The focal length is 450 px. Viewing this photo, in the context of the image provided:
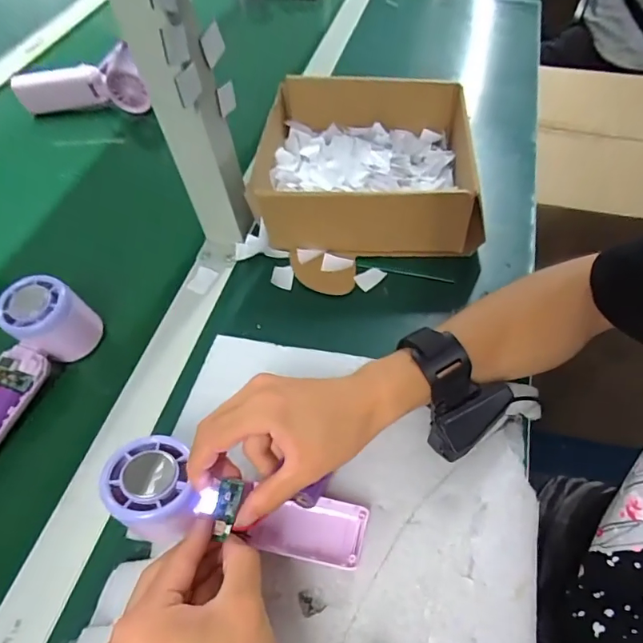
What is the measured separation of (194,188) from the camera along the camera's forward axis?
473mm

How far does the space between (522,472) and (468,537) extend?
2.62 inches

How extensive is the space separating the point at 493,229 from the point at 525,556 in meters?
0.335

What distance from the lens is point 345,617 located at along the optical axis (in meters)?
0.266

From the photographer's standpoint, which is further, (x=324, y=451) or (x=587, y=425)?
(x=587, y=425)

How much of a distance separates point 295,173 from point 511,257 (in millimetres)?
244

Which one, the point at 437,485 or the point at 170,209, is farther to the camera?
the point at 170,209

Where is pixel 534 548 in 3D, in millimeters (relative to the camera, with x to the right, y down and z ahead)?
(144, 152, 270)

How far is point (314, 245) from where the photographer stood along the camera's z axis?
48.0cm

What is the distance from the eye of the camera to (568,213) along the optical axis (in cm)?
60.4

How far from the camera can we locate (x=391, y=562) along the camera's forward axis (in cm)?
28.3

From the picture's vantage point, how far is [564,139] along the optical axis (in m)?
0.721

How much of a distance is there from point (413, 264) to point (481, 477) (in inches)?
9.19

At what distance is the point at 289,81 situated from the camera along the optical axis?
558mm

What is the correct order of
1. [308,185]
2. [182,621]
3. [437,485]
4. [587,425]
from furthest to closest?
[587,425] > [308,185] > [437,485] > [182,621]

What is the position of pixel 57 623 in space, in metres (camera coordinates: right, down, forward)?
(-0.171, 0.199, 0.298)

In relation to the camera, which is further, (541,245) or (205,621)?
(541,245)

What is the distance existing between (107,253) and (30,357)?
38.3cm

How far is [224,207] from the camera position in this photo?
0.480m

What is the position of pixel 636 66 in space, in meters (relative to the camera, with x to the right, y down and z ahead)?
(0.704, -0.562, 1.018)

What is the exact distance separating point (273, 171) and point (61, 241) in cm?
38.9

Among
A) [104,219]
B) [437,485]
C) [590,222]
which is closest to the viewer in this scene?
[437,485]

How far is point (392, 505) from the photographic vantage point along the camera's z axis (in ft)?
1.012
